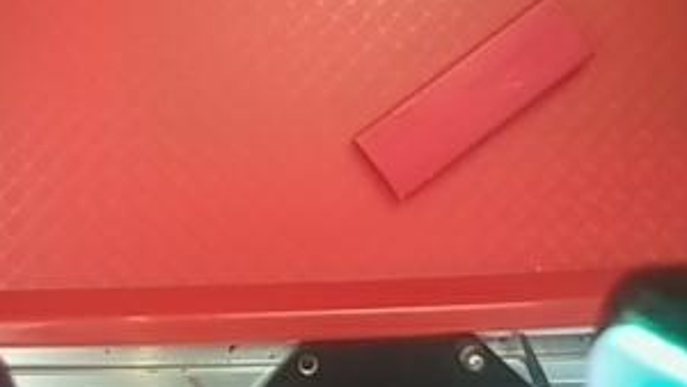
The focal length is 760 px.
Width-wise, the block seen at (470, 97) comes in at 2.8 cm.
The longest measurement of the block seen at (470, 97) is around 9.3 cm.
